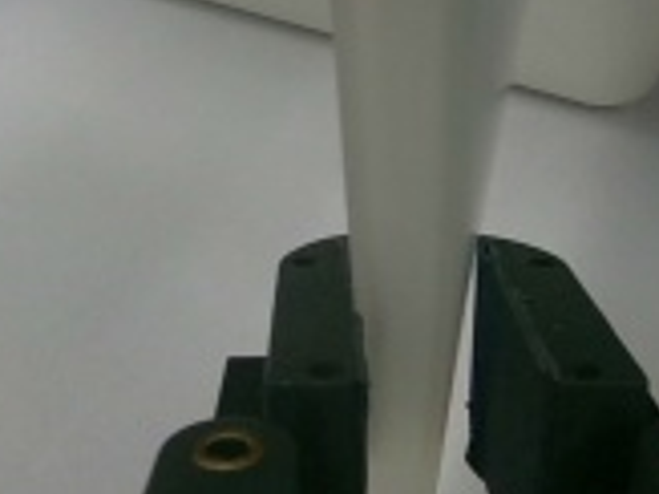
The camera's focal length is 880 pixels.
1. How far away does the panel at pixel column 418, row 172 sit from the point where this was shot (m)?
Depth: 0.077 meters.
2. What's the z-distance of the spot at pixel column 252, row 265 from the camera (m)?
Roughly 0.244 meters from the viewpoint.
3. camera to the spot at pixel column 329, row 208 distance pls
Give it in m.
It's roughly 0.259 meters from the lens.
4. Which one is more in the foreground, the spot at pixel column 333, row 362 or the spot at pixel column 155, row 208?
The spot at pixel column 333, row 362 is closer.
5. How far is the spot at pixel column 46, row 192 from me, looking through this camera (m)?
That's 0.261 meters.
6. What distance is there between the panel at pixel column 418, row 172 and the spot at pixel column 46, row 192 (m)?
Around 0.206 meters, point to point.
7. Compute the depth of the spot at pixel column 74, row 309 in camera coordinates. Give it in m.
Roughly 0.231 meters from the viewpoint.
8. How much distance separates the camera from the spot at pixel column 648, row 30 (m)?
Somewhere near 0.263 meters.
